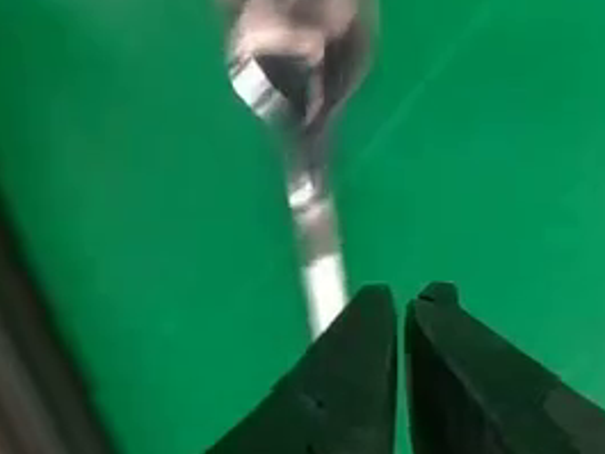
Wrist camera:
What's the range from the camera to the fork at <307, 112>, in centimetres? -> 17
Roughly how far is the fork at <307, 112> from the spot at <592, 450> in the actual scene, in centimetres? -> 12
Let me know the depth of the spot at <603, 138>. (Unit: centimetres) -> 16
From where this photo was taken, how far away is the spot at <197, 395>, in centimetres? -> 23
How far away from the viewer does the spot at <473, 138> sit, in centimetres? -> 17
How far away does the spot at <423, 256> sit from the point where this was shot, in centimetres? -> 19
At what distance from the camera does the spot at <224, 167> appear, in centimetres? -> 18
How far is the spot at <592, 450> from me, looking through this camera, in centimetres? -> 6
